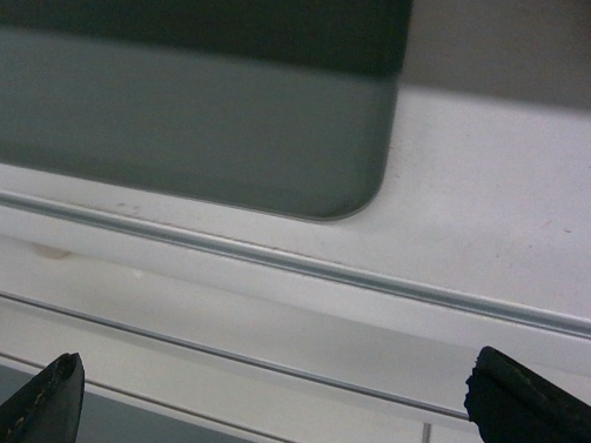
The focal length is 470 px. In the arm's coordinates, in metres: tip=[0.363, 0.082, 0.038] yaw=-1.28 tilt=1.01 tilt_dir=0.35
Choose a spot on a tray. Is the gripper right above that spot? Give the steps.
Tray: pixel (149, 100)
Going straight down, the gripper lands at: (273, 438)
Gap right in the picture ≈ -0.075 m
Gap up in the picture ≈ 0.210 m
Picture right, in the arm's axes = (cos(yaw), sin(yaw)) = (cos(-1.28), sin(-1.28)) = (0.287, -0.958)
Picture up, in the arm's axes = (-sin(yaw), cos(yaw)) = (0.958, 0.287)
Move = gap right · picture right + gap up · picture up = -0.075 · (0.287, -0.958) + 0.210 · (0.958, 0.287) = (0.180, 0.132) m
New position = tip + move = (0.363, 0.082) + (0.180, 0.132) = (0.543, 0.214) m
Distance to move = √(0.180² + 0.132²) = 0.223 m
Lined up (within 0.02 m)? 0.223 ≥ 0.02, so no
